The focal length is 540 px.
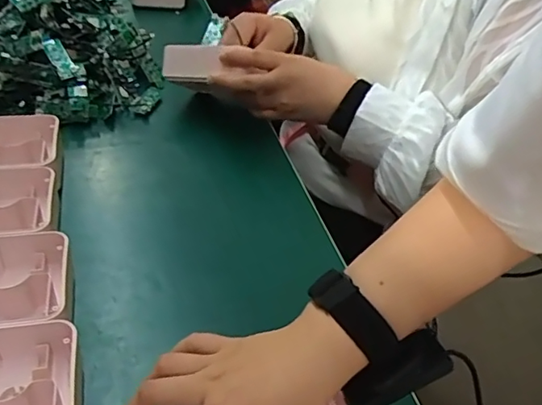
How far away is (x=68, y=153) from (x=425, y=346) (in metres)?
0.461

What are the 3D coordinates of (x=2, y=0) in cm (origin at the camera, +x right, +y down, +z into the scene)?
(-32.6, -24.4, 65.9)

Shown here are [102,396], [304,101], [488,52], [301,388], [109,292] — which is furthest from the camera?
[304,101]

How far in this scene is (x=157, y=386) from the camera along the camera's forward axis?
1.049 feet

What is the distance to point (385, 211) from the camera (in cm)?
77.0

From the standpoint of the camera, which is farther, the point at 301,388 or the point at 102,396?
the point at 102,396

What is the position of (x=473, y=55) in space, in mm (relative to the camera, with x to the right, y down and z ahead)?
(219, -159, 601)

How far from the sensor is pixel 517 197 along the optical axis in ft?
0.933

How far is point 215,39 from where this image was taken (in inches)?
27.99

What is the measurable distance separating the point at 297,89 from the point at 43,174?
11.80 inches

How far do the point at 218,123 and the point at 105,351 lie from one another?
0.395 meters

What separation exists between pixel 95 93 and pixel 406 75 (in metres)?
0.387

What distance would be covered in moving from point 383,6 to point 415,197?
0.243 metres

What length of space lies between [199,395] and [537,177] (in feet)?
0.726

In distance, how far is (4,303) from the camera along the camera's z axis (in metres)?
0.413

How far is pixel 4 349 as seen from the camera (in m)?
0.380

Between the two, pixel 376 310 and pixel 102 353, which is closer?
pixel 376 310

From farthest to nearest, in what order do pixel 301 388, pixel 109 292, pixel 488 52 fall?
pixel 488 52, pixel 109 292, pixel 301 388

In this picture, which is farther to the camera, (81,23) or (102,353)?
(81,23)

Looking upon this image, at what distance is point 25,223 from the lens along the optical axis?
1.586 feet

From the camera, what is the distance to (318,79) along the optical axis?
646mm

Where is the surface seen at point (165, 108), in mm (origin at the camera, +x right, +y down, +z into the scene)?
(-141, -125, 722)

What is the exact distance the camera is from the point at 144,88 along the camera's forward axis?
73.7 cm
